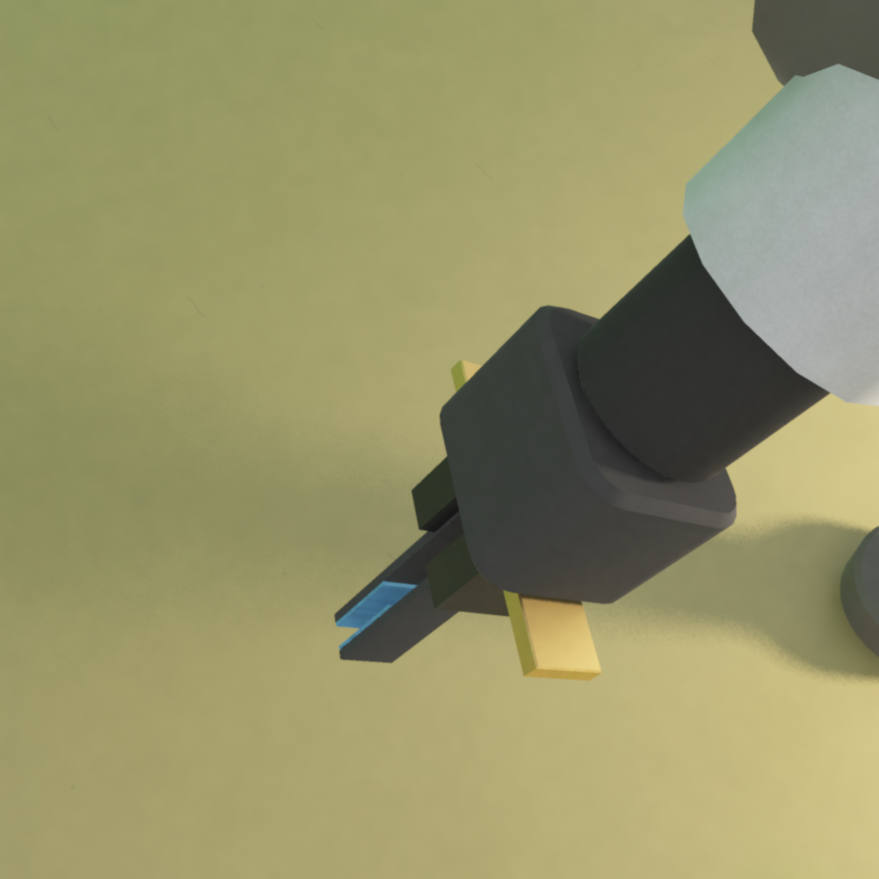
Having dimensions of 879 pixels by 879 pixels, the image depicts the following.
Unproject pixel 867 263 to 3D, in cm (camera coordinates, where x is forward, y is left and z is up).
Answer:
(17.4, -7.5, 3.1)

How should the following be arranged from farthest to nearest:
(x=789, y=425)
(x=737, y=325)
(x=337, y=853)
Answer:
(x=789, y=425) → (x=337, y=853) → (x=737, y=325)

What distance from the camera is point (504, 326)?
0.816 m

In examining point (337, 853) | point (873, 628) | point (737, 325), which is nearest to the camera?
point (737, 325)

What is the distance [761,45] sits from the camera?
7.78 inches

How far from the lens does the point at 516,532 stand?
233mm

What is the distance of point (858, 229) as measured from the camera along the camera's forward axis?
0.171 metres

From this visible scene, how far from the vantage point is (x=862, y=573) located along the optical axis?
0.644m

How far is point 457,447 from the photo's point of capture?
0.257 metres

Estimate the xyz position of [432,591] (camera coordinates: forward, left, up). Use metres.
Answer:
(0.274, 0.002, -0.042)

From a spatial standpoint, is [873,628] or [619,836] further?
[873,628]

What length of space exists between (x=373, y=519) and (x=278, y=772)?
18.6 centimetres

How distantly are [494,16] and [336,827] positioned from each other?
0.862 metres

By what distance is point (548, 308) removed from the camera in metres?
0.245

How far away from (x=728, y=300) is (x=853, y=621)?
52.4 centimetres

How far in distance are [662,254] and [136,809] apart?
603mm

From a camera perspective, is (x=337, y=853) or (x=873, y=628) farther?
(x=873, y=628)

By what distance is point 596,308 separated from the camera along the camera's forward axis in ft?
2.720

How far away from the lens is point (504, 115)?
0.981 metres

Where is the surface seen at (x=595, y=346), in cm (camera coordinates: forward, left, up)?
(22.6, -3.6, 2.1)

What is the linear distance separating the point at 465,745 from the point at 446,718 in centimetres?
2.1

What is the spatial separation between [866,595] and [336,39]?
30.50 inches

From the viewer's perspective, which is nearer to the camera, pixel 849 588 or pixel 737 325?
pixel 737 325
